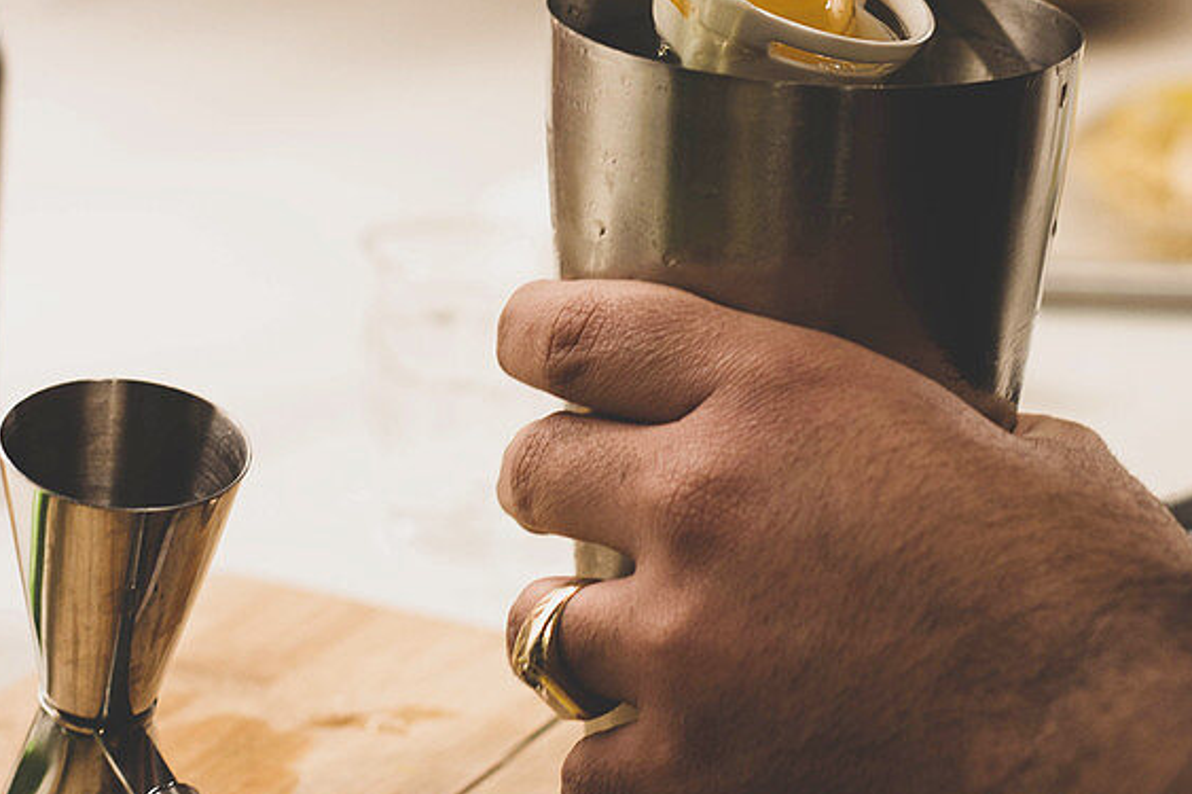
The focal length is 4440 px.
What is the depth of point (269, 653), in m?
0.864
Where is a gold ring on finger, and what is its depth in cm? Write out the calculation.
Position in the image: (549, 659)
Edges: (543, 596), (570, 720)
Span in pixels = sqrt((570 - 543)**2 + (720 - 596)**2) = 127 px
True span ~ 2.1 cm
Distance = focal length * true span / span in pixels = 4440 * 2.1 / 127 = 73.4 cm
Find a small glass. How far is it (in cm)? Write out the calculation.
Position in the image: (445, 375)
Edges: (437, 560), (452, 219)
Span in pixels = sqrt((452 - 437)**2 + (560 - 219)**2) = 341 px
True span ~ 7.5 cm
Distance = focal length * true span / span in pixels = 4440 * 7.5 / 341 = 97.7 cm
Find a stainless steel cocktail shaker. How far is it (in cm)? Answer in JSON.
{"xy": [816, 257], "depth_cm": 74.1}
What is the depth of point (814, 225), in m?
0.739
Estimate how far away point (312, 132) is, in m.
1.198
